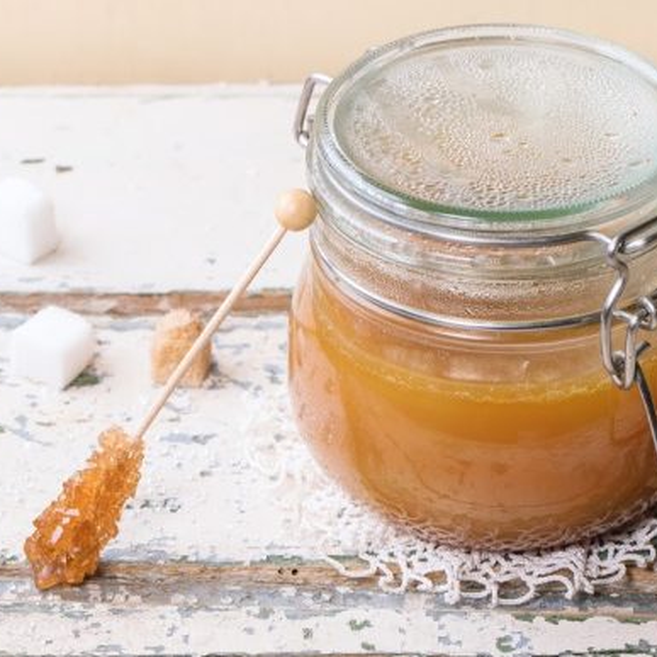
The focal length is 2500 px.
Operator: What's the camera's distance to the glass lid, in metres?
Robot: 0.629 meters
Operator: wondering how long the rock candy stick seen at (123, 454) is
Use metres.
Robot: 0.122 meters
